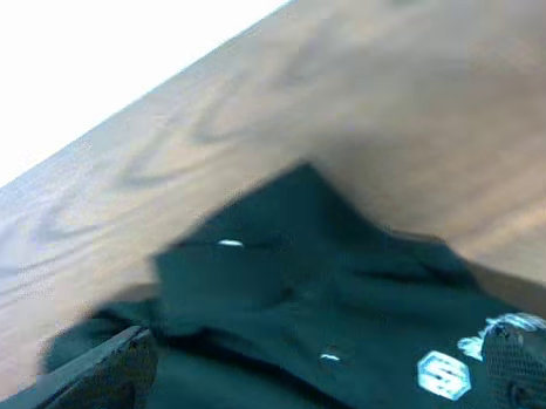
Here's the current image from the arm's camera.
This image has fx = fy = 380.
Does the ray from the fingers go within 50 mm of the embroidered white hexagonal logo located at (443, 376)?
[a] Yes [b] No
[b]
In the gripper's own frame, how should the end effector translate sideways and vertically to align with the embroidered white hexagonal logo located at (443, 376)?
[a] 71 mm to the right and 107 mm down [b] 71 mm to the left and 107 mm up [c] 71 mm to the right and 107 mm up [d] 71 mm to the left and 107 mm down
[a]
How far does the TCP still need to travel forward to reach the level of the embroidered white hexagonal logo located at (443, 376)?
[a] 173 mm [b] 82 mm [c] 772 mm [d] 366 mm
[b]
